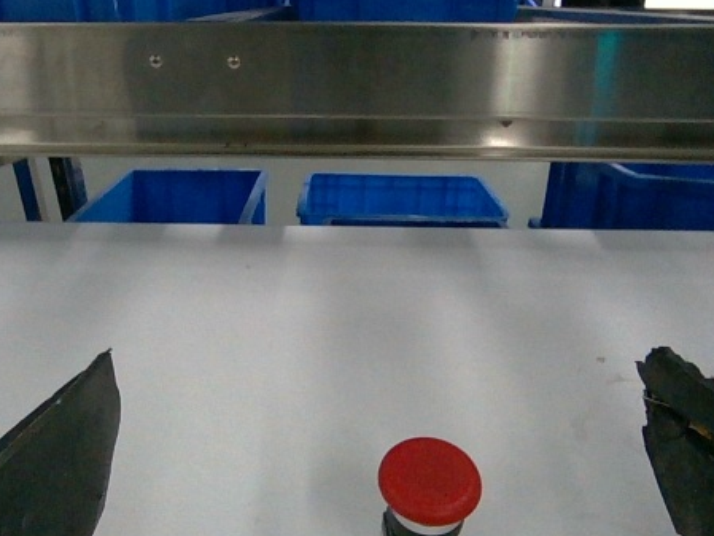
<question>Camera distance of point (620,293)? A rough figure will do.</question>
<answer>That's 494 millimeters.</answer>
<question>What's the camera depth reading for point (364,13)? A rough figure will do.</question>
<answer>The camera is 928 millimeters from point (364,13).</answer>
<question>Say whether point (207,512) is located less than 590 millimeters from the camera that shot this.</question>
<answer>yes</answer>
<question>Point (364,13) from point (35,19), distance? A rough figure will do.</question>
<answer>About 568 millimeters, straight-line.</answer>
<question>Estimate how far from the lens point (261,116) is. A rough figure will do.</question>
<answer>I'd say 470 millimeters.</answer>
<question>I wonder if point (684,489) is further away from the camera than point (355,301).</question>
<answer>no</answer>
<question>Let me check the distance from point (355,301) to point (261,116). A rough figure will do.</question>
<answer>Just about 153 millimeters.</answer>
